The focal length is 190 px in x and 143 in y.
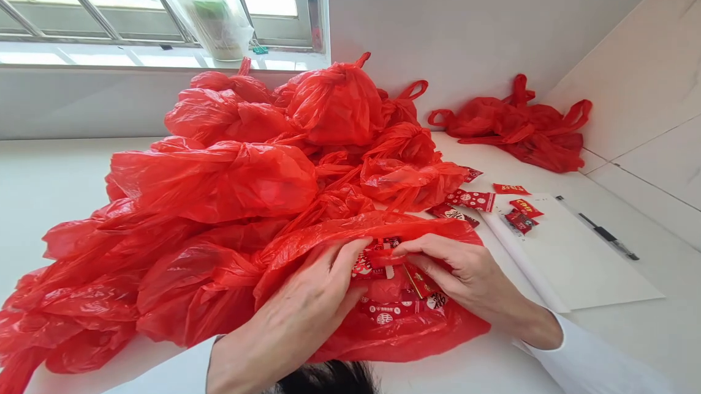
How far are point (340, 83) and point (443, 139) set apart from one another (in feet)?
1.170

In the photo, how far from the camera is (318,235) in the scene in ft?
0.621

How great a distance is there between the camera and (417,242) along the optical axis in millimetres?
191

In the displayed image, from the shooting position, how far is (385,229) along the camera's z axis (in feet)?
0.698

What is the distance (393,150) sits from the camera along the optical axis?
0.335 m

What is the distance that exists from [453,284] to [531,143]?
472 mm

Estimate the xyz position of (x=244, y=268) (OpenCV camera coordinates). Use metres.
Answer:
(-0.092, 0.083, 0.175)

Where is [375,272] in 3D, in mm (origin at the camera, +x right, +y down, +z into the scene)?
(31, 123, 240)

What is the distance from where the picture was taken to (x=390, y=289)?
0.233 meters

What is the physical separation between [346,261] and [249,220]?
0.148 meters

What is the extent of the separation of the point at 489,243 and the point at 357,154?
10.87 inches

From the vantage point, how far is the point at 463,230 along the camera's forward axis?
0.226 metres

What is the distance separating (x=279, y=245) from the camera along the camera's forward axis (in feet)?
0.641

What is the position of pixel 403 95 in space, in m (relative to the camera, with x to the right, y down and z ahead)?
(0.109, -0.274, 0.381)

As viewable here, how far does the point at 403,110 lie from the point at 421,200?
9.32 inches

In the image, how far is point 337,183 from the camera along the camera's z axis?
0.286 m

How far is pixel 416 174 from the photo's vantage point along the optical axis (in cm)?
26.0

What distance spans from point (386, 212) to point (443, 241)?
0.096 metres
